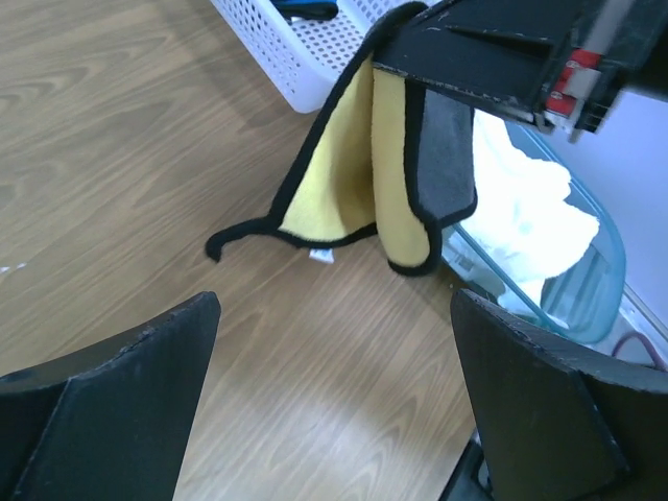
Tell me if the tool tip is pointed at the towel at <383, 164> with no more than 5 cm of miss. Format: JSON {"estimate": true}
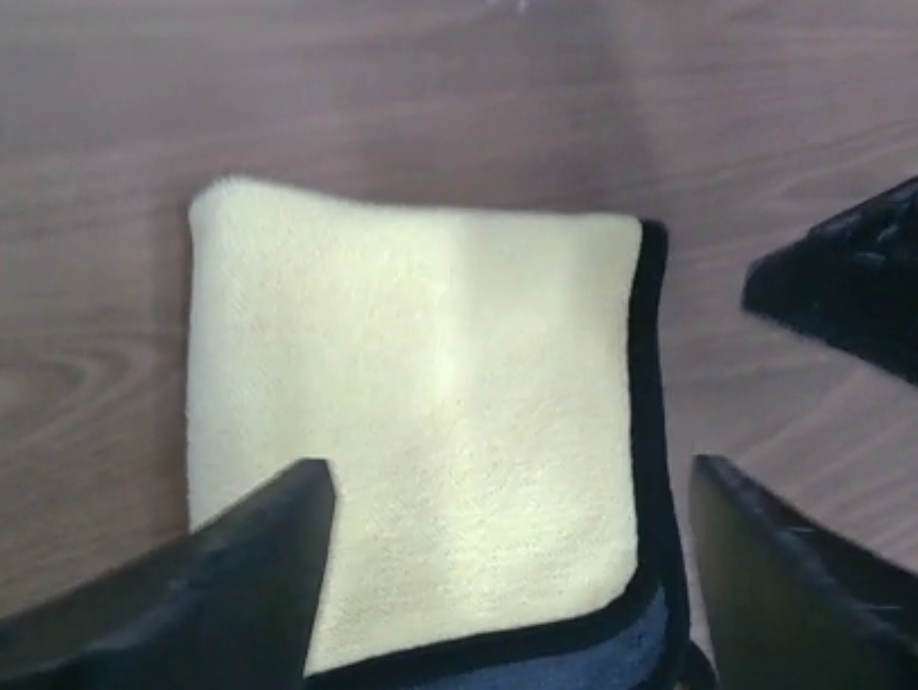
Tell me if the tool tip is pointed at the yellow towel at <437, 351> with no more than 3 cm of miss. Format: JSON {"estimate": false}
